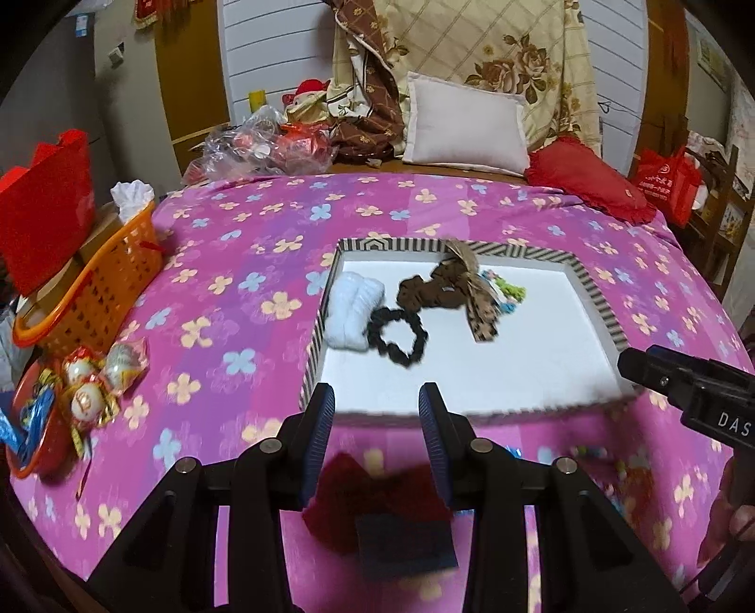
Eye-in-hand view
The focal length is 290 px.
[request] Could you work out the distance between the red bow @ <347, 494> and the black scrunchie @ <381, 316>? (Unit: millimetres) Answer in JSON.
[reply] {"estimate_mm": 166}
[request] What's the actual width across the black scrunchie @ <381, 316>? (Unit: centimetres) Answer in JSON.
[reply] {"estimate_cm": 5.8}
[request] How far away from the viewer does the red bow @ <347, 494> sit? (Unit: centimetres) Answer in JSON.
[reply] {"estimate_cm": 17.6}
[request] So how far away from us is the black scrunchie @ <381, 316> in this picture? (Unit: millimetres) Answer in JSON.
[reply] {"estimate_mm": 280}
